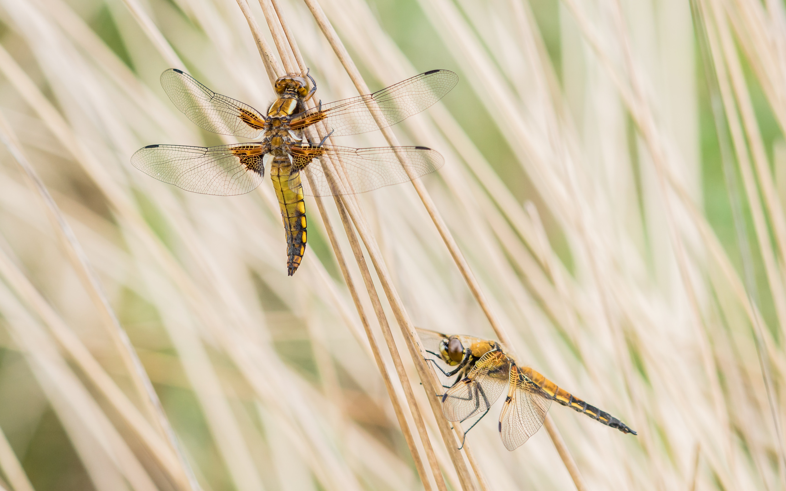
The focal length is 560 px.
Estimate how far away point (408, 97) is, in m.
0.120
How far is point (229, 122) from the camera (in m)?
0.137
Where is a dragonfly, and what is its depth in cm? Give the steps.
Location: (294, 144)
Opposite edges: (131, 158), (435, 151)
Apparent size = sqrt((435 - 131)^2 + (158 - 151)^2) = 304 px
Real size ≈ 6.7 cm
Depth = focal length * real size / apparent size = 560 * 6.7 / 304 = 12.3 cm
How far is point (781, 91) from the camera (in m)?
0.130
